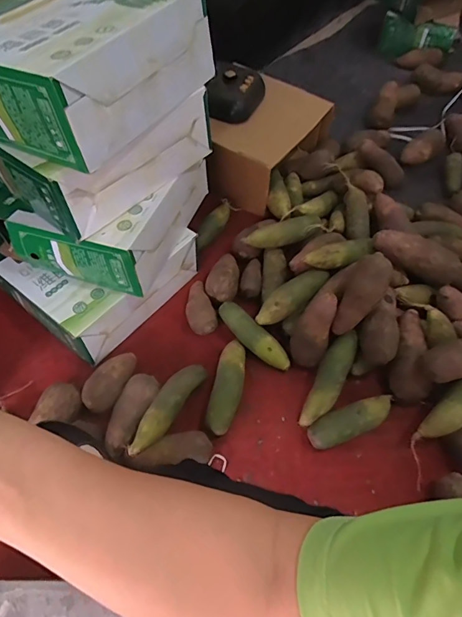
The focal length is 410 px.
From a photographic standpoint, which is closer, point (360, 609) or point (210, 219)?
point (360, 609)

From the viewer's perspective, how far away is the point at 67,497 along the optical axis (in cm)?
22.1

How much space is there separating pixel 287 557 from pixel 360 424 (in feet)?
1.922

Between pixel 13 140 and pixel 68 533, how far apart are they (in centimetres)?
63.4

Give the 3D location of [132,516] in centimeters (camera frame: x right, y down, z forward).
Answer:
(-5.4, 11.5, 22.6)

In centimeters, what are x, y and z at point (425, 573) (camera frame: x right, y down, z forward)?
(8.8, 12.0, 18.5)

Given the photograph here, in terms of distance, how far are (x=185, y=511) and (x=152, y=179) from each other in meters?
0.657

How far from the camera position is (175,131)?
2.492 ft

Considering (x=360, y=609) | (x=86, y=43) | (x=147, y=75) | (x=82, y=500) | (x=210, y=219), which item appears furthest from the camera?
(x=210, y=219)

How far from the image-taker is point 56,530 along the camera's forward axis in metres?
0.218

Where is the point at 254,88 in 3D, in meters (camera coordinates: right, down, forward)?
(0.064, -0.602, 1.119)

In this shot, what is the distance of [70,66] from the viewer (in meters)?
0.524

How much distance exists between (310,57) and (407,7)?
37.2cm

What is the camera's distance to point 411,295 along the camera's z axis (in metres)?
0.861

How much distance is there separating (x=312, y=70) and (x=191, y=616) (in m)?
1.888

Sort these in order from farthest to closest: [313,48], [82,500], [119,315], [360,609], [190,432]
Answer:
[313,48]
[119,315]
[190,432]
[82,500]
[360,609]

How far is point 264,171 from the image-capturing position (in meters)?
1.023

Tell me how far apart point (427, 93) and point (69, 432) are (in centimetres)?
165.7

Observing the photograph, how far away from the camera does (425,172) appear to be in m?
1.247

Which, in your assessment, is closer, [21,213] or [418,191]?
[21,213]

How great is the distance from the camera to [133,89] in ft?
2.076

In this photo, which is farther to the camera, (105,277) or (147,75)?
(105,277)

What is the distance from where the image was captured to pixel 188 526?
23.3 cm
